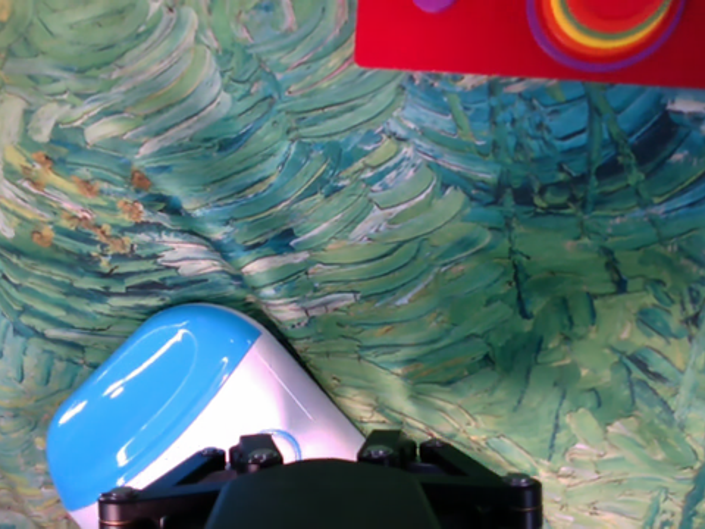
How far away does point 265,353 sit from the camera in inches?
12.11

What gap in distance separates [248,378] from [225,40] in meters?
0.152

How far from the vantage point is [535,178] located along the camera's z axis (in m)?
0.276

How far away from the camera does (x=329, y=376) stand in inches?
12.43

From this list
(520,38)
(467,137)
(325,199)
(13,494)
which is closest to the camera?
(520,38)

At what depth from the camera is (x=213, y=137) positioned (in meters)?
0.302

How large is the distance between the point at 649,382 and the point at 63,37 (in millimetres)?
304

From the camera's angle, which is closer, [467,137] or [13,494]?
[467,137]

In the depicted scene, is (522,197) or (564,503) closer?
(522,197)

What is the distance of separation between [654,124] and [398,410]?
16.4 centimetres

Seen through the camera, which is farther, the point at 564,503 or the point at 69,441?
the point at 69,441

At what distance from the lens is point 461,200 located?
11.23 inches

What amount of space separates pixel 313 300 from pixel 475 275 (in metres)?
0.075

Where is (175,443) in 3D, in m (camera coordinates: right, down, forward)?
(-0.085, 0.086, 0.316)

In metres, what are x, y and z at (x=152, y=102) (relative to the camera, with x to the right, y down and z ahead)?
(-0.092, -0.075, 0.304)

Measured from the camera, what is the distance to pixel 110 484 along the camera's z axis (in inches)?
13.00

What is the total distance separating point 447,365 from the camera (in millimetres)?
305

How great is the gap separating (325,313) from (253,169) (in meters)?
0.074

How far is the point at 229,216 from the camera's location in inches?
11.93

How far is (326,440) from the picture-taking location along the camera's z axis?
0.308 metres

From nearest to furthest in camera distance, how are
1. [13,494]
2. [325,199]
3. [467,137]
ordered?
[467,137] < [325,199] < [13,494]

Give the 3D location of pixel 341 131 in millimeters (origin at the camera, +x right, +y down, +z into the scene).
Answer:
(-5, -58, 290)

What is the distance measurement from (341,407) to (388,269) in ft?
0.238
